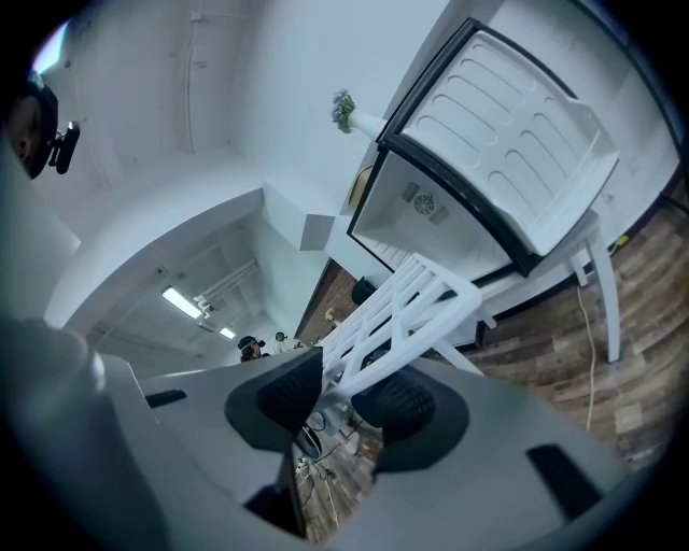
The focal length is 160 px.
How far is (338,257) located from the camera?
1.30m

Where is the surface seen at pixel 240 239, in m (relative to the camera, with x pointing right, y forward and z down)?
(-1.646, 2.285, -0.528)

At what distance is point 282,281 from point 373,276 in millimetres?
1730

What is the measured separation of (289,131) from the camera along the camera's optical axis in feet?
2.73

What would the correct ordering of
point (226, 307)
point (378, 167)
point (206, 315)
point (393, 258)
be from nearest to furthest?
1. point (378, 167)
2. point (393, 258)
3. point (206, 315)
4. point (226, 307)

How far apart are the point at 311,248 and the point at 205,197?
87.7 centimetres

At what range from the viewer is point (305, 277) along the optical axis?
1938 millimetres

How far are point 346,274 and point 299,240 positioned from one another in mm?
656

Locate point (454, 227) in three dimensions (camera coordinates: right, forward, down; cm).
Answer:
(41.2, 53.0, -17.0)

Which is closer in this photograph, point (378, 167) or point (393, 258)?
point (378, 167)

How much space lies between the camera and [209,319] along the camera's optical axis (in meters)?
2.76

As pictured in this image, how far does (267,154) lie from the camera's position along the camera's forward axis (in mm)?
1036

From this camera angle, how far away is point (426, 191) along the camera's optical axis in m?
0.51

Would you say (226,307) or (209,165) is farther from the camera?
(226,307)

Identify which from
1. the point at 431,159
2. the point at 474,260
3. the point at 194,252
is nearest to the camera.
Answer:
the point at 431,159

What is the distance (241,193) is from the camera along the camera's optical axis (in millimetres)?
985

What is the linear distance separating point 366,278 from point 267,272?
2.08m

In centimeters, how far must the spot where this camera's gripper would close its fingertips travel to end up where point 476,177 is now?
35.9

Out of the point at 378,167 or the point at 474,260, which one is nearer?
the point at 378,167

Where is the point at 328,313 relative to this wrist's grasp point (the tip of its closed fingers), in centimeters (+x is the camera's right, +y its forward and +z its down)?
(-21.0, 205.1, 50.3)

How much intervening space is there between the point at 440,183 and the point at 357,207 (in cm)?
28.7

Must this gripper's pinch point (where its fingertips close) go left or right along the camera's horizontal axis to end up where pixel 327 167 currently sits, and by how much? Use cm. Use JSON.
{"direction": "left", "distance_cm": 9.6}

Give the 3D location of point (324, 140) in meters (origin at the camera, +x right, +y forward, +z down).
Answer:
(-0.115, 0.770, -0.754)

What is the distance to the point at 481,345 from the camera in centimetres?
92.1

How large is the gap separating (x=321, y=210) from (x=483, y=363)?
1505 millimetres

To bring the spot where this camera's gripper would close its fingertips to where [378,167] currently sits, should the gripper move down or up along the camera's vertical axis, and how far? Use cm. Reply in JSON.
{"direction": "up", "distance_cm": 32.3}

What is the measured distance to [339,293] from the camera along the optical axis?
193.9cm
